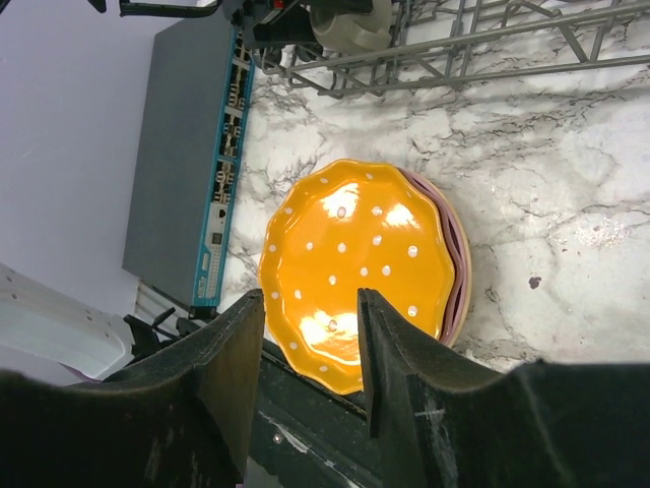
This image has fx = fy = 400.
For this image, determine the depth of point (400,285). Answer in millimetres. I'd estimate 318 mm.
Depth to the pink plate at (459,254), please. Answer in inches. About 11.3 in.
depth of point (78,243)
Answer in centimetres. It's about 70.9 cm away.
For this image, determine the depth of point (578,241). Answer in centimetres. About 27.2 cm.
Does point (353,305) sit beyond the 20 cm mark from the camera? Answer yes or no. yes
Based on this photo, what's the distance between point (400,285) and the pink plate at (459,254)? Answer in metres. 0.054 m or so.
